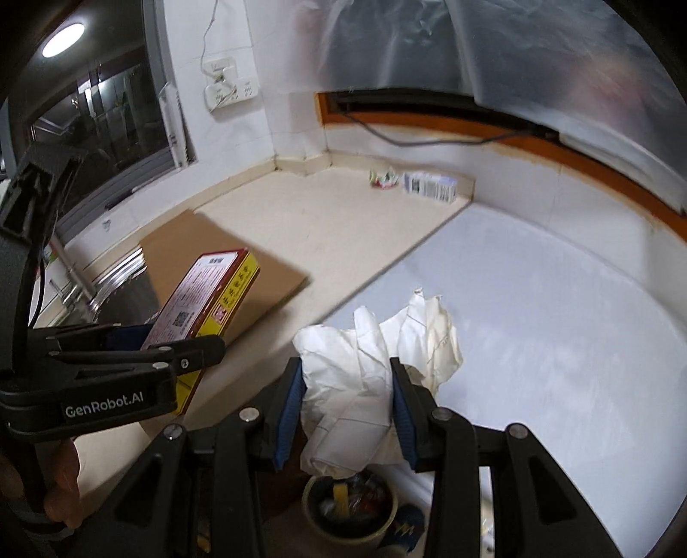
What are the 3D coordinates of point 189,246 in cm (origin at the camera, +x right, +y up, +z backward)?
(-28.2, 8.8, -41.6)

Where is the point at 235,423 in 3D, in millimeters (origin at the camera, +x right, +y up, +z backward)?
(-34, -39, -69)

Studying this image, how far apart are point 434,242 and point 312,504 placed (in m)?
0.692

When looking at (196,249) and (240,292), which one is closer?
(240,292)

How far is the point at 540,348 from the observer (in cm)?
20.0

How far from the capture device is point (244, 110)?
546 mm

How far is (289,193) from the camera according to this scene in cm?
53.2

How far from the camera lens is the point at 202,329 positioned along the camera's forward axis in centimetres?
14.0

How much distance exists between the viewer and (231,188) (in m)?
0.634

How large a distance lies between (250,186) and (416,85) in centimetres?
47.7

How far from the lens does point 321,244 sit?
1.181 ft

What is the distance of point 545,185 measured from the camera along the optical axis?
295mm

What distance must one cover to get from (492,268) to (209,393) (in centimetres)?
34.2

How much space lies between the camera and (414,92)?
35.2 centimetres

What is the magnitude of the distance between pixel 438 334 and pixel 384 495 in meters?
0.734

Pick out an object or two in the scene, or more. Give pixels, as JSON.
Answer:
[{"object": "round bin", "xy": [317, 528]}]

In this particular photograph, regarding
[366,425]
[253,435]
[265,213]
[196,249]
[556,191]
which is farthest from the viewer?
[265,213]

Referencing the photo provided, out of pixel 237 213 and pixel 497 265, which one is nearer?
pixel 497 265
